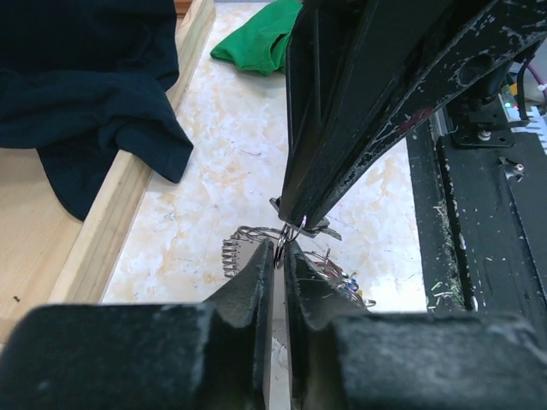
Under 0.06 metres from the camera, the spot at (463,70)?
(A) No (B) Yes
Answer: A
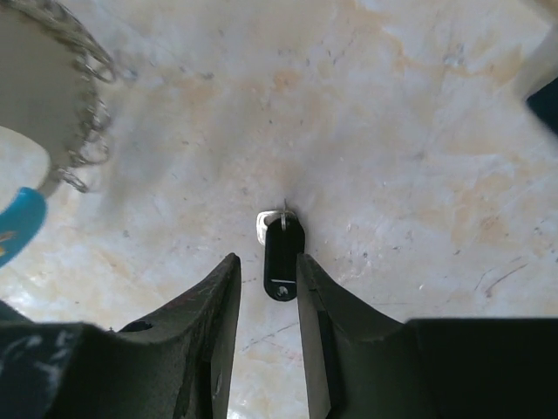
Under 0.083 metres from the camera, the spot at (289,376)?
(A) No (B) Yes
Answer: A
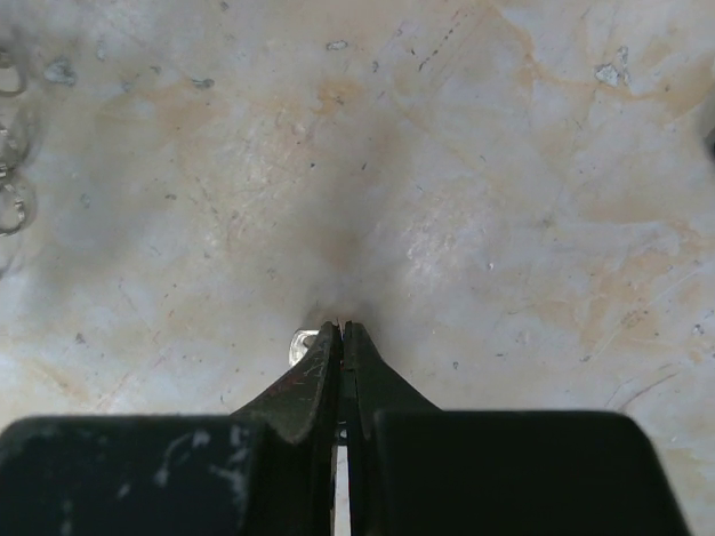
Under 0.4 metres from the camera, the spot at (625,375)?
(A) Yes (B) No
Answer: A
